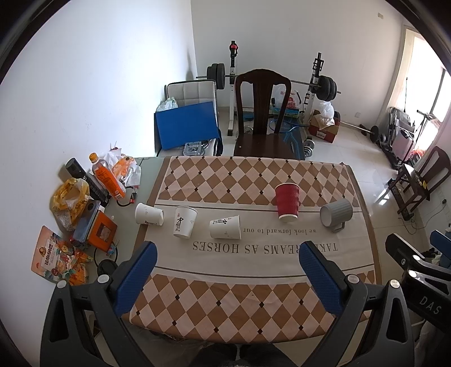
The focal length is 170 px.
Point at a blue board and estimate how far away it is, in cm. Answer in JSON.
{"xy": [186, 124], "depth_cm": 118.3}
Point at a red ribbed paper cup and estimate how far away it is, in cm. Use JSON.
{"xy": [287, 201], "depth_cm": 53.1}
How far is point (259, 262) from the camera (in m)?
0.484
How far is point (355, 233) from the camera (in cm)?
51.0
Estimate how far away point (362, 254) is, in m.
0.458
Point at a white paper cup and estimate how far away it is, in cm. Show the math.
Location: (225, 226)
Edge pixels: (209, 231), (240, 227)
Span in the image = √((240 - 209)² + (231 - 227)²) = 31 px
Physical span ≈ 9.3 cm
Depth = focal length × physical span / span in the image = 170 × 9.3 / 31 = 51.0 cm
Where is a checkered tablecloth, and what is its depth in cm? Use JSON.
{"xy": [254, 271], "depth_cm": 46.9}
